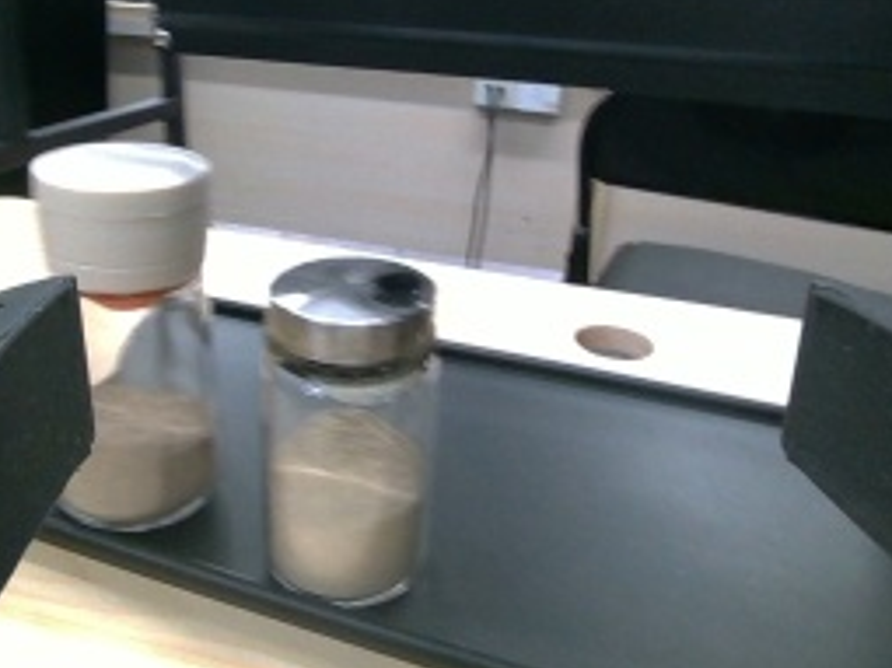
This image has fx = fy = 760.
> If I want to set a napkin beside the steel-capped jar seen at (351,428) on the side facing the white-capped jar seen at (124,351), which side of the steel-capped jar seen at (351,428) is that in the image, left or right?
left
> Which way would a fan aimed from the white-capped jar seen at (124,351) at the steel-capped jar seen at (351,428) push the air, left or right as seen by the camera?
right
